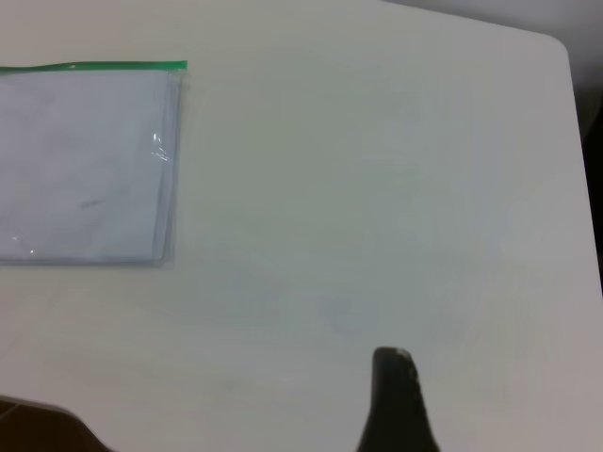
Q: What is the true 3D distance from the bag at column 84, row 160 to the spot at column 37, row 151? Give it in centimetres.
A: about 4.4 cm
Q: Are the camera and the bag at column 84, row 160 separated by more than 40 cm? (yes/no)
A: yes
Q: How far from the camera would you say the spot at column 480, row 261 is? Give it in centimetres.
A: about 52.9 cm
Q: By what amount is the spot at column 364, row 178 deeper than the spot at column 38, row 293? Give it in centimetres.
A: about 9.2 cm
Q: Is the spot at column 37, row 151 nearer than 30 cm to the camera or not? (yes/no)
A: no
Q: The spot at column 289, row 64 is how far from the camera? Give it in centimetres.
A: about 63.0 cm
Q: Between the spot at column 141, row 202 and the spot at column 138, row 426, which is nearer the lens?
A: the spot at column 138, row 426
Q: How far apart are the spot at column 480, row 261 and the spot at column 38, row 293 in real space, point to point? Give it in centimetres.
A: about 38.5 cm
